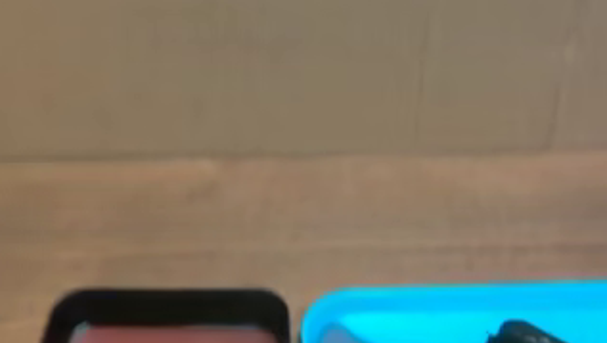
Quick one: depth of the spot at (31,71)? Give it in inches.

26.6 inches

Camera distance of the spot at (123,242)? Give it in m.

0.608 meters

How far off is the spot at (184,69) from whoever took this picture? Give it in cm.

68.8 centimeters

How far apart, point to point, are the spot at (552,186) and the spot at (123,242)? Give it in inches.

17.6 inches

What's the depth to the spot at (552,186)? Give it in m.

0.706 meters

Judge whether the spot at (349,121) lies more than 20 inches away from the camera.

yes

